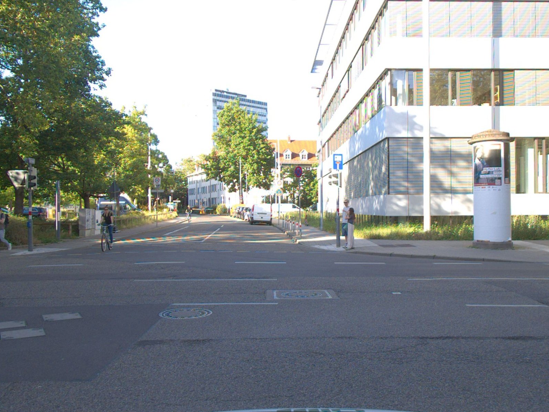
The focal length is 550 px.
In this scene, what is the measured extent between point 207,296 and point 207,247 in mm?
12875

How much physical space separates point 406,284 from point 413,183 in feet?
69.5

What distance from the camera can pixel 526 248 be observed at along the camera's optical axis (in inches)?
795

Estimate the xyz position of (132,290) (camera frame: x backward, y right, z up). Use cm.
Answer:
(-1060, -269, -152)

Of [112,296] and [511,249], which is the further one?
[511,249]

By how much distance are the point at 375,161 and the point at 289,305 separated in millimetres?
27633

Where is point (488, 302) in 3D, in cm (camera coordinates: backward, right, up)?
(-888, 346, -148)

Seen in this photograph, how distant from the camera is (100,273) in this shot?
13.8 m

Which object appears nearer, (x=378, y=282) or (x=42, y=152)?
(x=378, y=282)

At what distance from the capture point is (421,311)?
26.5 ft

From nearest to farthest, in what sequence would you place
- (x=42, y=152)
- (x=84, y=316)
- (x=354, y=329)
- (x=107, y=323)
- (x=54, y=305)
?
(x=354, y=329)
(x=107, y=323)
(x=84, y=316)
(x=54, y=305)
(x=42, y=152)

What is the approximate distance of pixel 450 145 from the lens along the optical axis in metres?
31.4

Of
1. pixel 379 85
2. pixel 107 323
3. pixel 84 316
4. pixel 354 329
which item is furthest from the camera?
pixel 379 85

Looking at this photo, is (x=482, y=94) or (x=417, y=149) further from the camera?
(x=482, y=94)

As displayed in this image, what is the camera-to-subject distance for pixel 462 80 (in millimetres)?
31514

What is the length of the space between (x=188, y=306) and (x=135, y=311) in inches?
32.3

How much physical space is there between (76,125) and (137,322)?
25.2 m

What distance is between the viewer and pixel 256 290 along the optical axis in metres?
10.4

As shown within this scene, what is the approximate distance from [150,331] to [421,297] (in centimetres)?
471

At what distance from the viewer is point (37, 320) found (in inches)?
312

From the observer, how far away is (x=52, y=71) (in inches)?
835

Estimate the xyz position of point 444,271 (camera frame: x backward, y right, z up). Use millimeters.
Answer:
(-13703, 4244, -1543)

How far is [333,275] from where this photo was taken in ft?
43.0
